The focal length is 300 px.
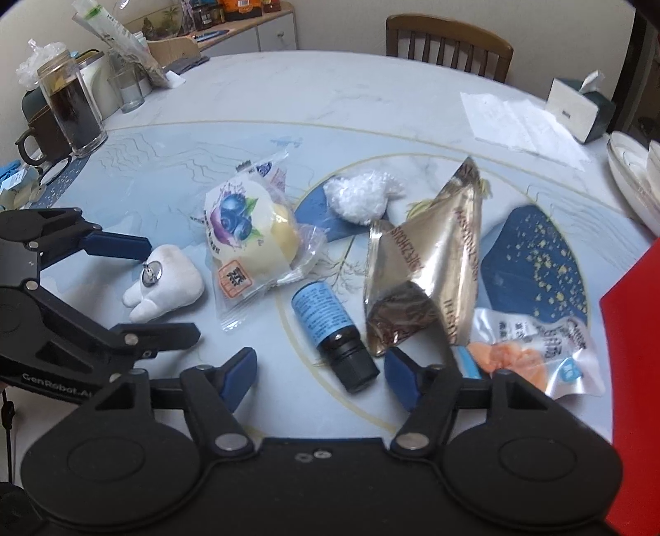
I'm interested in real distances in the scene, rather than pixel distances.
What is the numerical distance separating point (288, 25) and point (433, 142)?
3.379 ft

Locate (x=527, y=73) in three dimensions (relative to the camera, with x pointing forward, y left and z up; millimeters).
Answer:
(759, -771, 800)

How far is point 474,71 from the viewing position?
81.4cm

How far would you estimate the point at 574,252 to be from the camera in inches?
8.16

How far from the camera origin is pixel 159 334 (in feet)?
0.472

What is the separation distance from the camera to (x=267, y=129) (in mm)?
311

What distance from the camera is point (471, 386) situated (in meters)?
0.084

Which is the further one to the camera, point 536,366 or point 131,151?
point 131,151

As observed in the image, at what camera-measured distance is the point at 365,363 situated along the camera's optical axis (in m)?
0.154

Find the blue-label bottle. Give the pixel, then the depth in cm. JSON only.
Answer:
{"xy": [330, 330], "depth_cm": 15.9}

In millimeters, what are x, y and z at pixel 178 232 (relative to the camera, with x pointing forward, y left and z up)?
(233, 119, 45)

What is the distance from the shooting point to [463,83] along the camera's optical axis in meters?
0.388

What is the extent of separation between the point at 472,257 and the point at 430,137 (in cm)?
22.1

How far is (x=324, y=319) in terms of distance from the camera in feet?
0.535

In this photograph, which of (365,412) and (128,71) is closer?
(365,412)

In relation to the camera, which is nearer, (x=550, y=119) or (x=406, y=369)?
(x=406, y=369)

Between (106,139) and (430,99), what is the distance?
0.486m

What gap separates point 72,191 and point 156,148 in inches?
5.22
